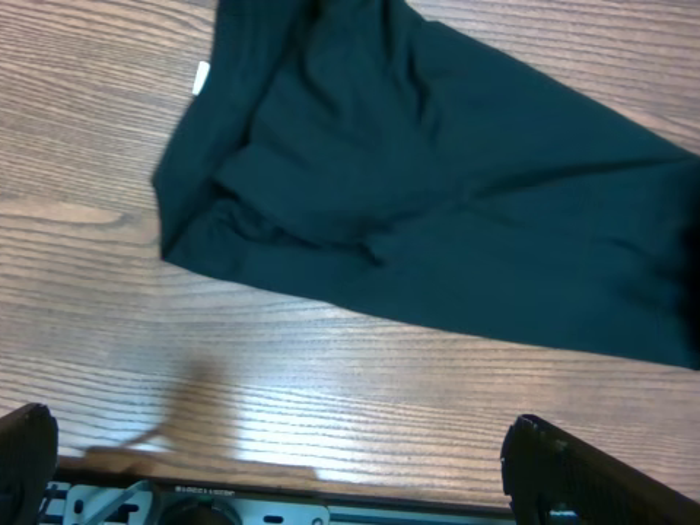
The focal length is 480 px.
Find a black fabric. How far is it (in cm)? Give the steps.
Location: (400, 183)
Opposite edges: (438, 326), (502, 54)
Span in pixels = √((502 − 438)² + (326 − 54)²) = 279 px
True span ≈ 23.1 cm
Depth = focal length × true span ÷ span in pixels = 480 × 23.1 ÷ 279 = 39.7 cm
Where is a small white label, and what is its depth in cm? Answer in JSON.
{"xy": [201, 64], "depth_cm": 35.6}
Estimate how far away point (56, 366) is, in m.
0.361
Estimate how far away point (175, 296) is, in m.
0.370
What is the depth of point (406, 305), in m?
0.395
